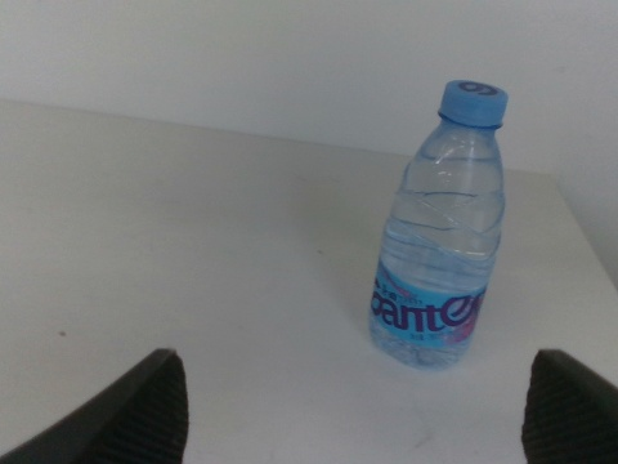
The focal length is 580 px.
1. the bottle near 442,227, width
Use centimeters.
Maybe 5.9 centimeters.
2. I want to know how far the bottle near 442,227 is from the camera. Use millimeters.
The bottle near 442,227 sits about 299 millimeters away.
